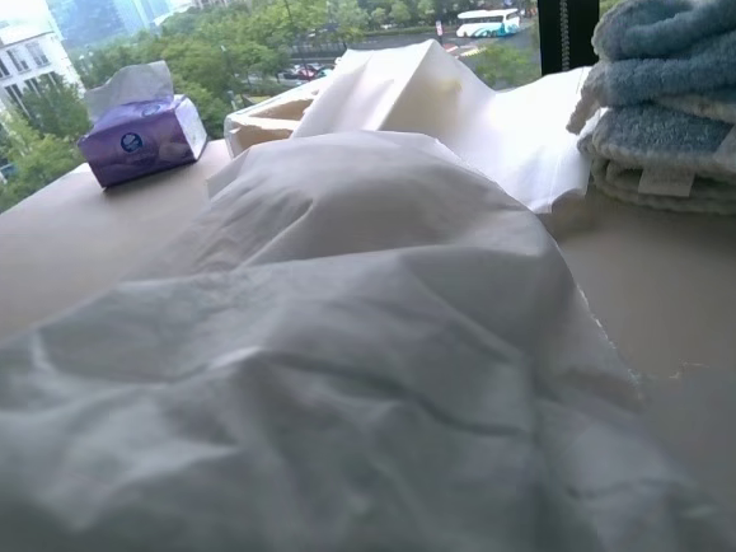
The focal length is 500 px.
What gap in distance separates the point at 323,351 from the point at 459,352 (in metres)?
0.041

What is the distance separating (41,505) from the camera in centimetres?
12.0

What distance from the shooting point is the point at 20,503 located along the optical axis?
0.122 m

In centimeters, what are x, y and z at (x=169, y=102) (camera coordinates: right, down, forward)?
(-21.3, -18.6, 53.2)

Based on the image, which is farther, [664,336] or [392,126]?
[392,126]

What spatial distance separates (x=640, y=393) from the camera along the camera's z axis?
0.553ft

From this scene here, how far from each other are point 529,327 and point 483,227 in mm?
41

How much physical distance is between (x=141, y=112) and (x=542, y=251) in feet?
1.639

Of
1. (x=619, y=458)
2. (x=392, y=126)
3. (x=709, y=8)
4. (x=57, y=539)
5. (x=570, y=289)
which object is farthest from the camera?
(x=392, y=126)

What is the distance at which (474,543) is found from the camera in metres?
0.116

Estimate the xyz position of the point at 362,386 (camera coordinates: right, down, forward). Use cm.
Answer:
(-0.1, 2.9, 13.0)

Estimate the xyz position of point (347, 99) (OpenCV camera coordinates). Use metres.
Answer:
(-0.015, -0.127, 0.366)

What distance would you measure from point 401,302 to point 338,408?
0.039m

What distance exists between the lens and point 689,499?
0.133m

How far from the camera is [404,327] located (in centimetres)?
14.4

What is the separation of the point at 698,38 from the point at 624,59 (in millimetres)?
30

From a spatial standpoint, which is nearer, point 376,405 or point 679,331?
point 376,405

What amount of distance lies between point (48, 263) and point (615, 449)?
1.447 ft

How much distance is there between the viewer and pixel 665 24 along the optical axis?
23.2 cm

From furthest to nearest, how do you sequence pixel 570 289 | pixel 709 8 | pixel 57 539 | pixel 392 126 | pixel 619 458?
pixel 392 126
pixel 709 8
pixel 570 289
pixel 619 458
pixel 57 539

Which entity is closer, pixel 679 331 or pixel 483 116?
pixel 679 331

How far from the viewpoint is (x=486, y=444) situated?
136 mm

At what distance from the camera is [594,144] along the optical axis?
0.900 feet
